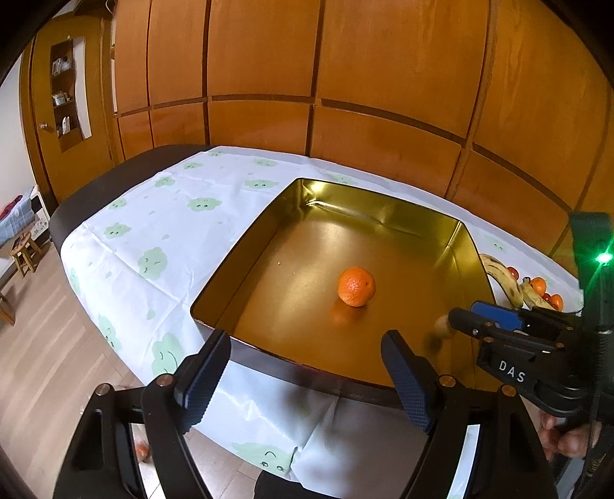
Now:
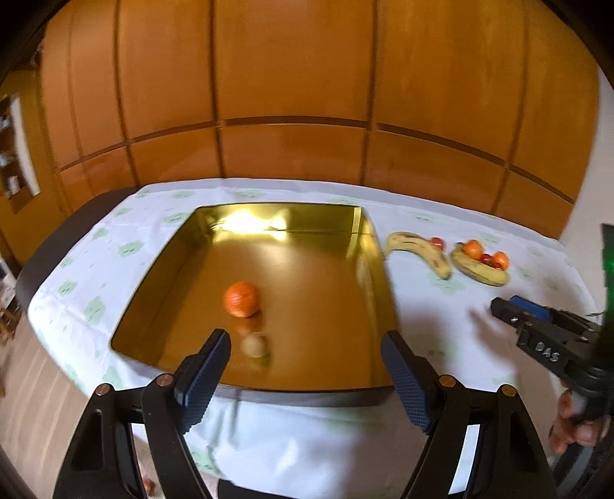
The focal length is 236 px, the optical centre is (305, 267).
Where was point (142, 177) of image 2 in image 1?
[214, 137]
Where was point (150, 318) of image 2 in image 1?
[234, 285]
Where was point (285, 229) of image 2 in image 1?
[384, 224]
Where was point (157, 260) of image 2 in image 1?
[256, 222]
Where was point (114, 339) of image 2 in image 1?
[196, 305]
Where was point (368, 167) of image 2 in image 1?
[455, 183]
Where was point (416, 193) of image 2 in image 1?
[491, 220]
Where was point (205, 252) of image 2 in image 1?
[297, 227]
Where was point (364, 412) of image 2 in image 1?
hidden
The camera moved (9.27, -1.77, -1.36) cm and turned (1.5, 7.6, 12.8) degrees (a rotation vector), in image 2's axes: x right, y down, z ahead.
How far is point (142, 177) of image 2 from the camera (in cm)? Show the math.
Match in image 1: (214, 137)
Lens distortion: too large to triangulate
Estimated depth ≈ 63.1 cm
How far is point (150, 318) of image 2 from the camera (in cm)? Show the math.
Match in image 1: (234, 285)
Lens distortion: too large to triangulate
Estimated depth ≈ 24.2 cm
